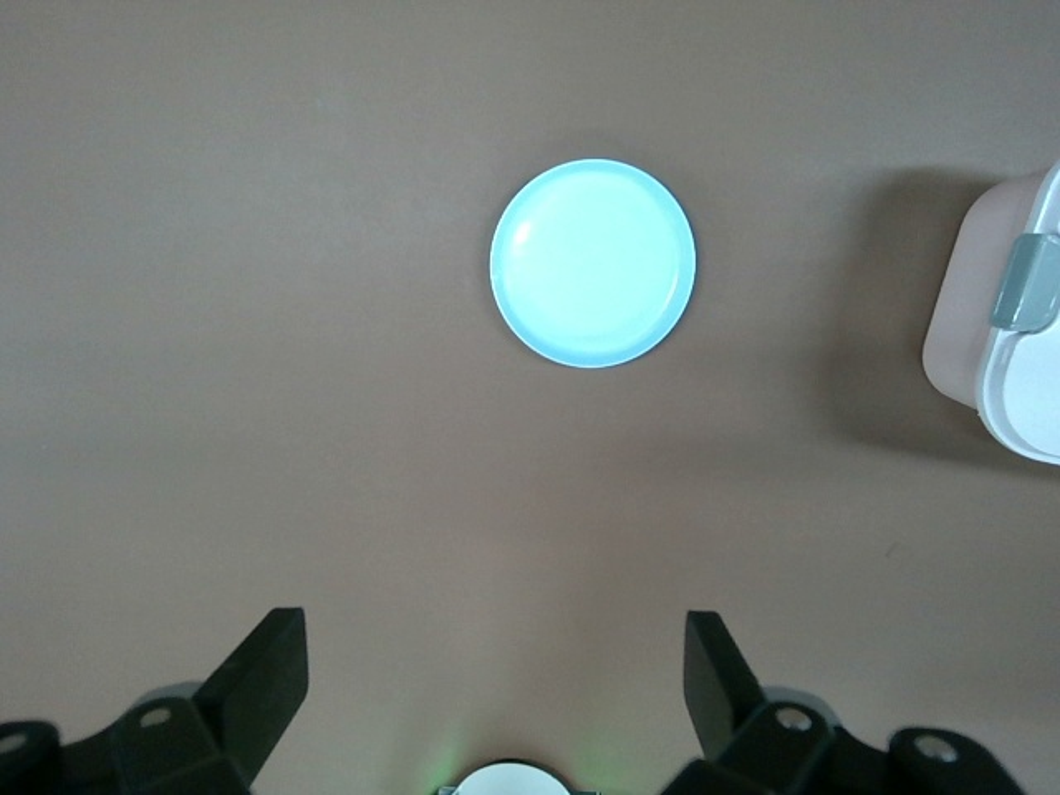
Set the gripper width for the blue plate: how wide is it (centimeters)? I'd say 18.5 cm.
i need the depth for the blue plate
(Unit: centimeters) Around 59.0 cm.
